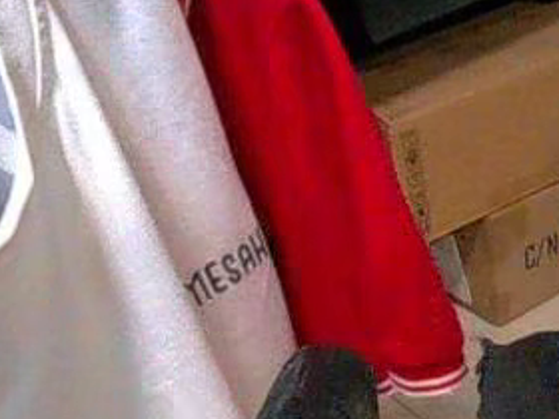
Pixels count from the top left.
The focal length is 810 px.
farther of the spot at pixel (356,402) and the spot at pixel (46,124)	the spot at pixel (46,124)
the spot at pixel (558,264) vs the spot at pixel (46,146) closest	the spot at pixel (46,146)
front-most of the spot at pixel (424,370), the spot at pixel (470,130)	the spot at pixel (424,370)
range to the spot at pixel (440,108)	38 inches
